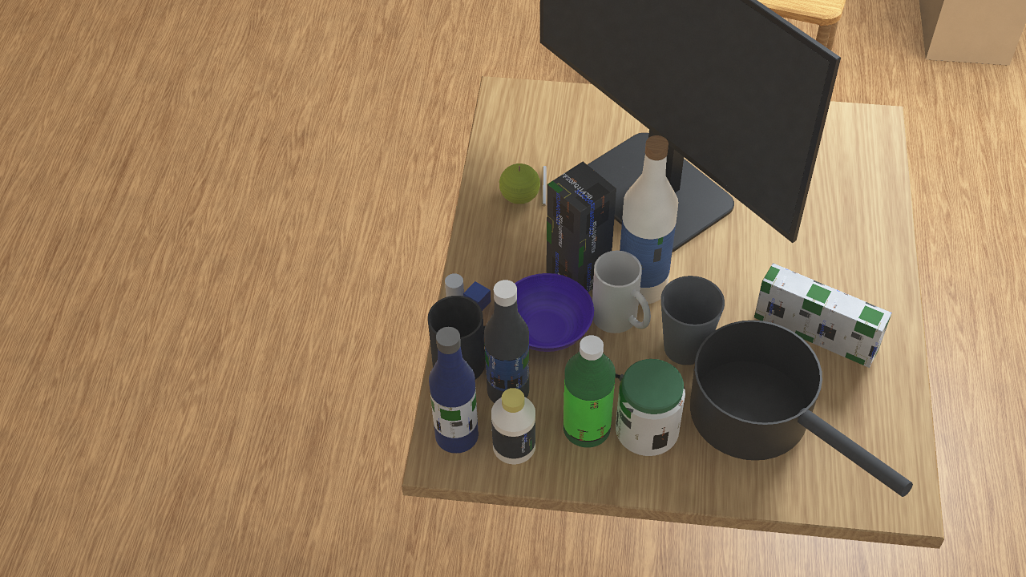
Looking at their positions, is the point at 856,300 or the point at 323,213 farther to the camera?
the point at 323,213

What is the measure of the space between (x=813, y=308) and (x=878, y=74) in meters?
1.891

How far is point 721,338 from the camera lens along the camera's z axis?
5.927 feet

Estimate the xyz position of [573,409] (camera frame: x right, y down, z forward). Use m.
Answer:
(0.080, 0.161, 1.722)

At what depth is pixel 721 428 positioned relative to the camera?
5.684 feet

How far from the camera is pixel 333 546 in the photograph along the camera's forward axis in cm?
267.4

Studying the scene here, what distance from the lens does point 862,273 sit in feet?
6.447

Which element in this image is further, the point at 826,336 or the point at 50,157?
the point at 50,157

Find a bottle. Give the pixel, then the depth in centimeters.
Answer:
[651,220], 178.7 centimeters

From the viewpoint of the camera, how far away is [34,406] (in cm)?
289.7

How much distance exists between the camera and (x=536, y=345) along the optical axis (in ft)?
6.017

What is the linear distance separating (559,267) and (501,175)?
0.670 feet

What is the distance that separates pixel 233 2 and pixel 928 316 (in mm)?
2115

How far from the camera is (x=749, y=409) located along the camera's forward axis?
1.813 meters

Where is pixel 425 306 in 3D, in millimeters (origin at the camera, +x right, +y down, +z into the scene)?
(-206, 42, 3056)

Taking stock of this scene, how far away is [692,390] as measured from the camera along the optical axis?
5.828 ft

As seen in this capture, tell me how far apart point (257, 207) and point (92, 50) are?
79.9cm

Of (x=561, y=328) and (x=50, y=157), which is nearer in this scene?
(x=561, y=328)
